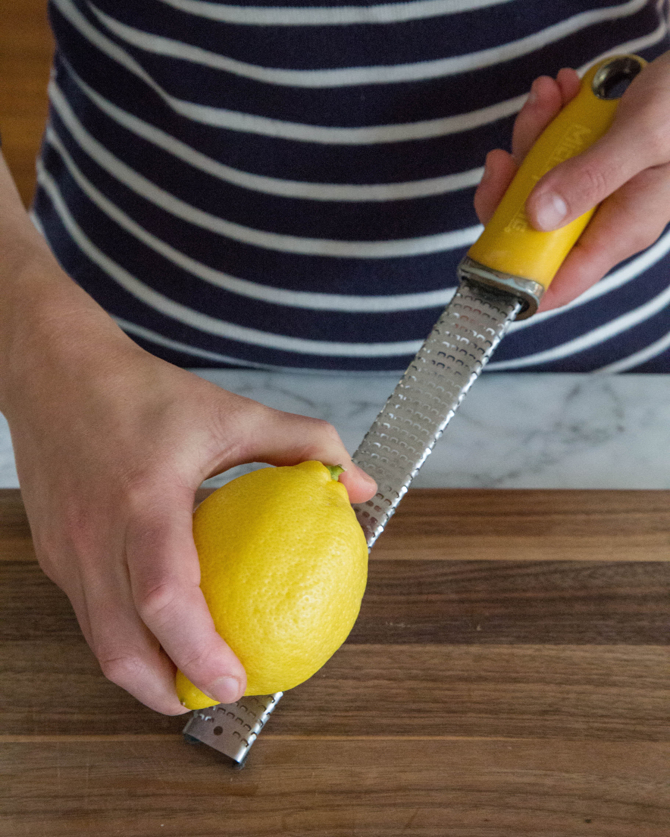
> How far is it from the lemon near (279, 572) over to the yellow plastic handle near (543, 157)?
0.218 m.
> 0.04 m: is the lemon near (279, 572) wider than that?
Yes.
> Nearer to camera: the yellow plastic handle near (543, 157), or the lemon near (279, 572)?
The lemon.
